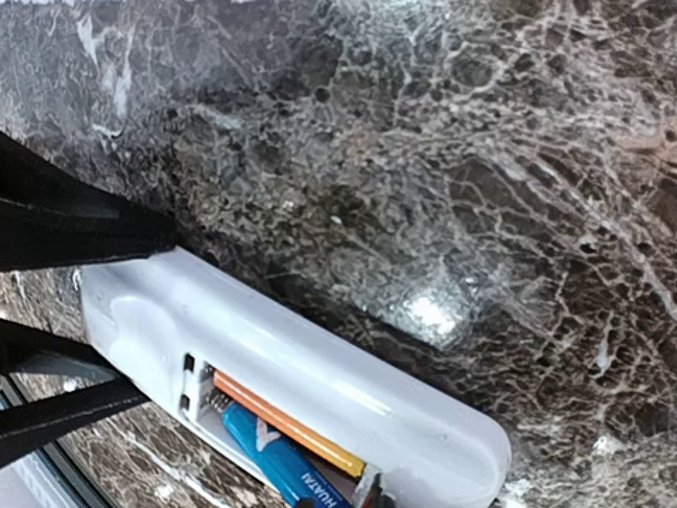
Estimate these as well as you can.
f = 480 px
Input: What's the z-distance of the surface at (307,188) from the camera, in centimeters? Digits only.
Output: 11.0
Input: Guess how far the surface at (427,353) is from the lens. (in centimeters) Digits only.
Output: 10.5
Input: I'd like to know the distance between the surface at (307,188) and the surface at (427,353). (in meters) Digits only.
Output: 0.046
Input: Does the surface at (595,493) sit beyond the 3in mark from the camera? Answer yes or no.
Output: yes
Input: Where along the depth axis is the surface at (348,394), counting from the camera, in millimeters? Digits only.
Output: 98
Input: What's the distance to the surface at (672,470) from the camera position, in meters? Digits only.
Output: 0.082
